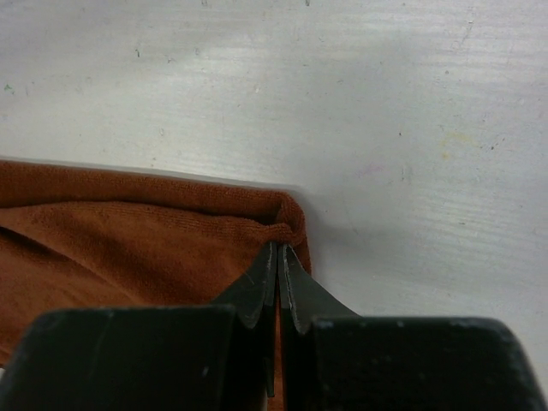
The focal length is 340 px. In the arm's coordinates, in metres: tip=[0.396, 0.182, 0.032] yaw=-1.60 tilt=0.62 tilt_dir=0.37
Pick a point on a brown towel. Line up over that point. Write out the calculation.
Brown towel: pixel (92, 237)
Spot straight below the gripper: (289, 234)
Gap right in the picture ≈ -0.107 m
Gap up in the picture ≈ -0.008 m
Picture right, in the arm's axes = (cos(yaw), sin(yaw)) = (cos(-1.60), sin(-1.60)) = (-0.029, -1.000)
Picture up, in the arm's axes = (-sin(yaw), cos(yaw)) = (1.000, -0.029)
Move = gap right · picture right + gap up · picture up = -0.107 · (-0.029, -1.000) + (-0.008) · (1.000, -0.029) = (-0.005, 0.107) m
New position = tip + move = (0.396, 0.182) + (-0.005, 0.107) = (0.391, 0.289) m
Length of the move = √((-0.005)² + 0.107²) = 0.107 m
Lined up already (within 0.02 m)? 0.107 ≥ 0.02, so no
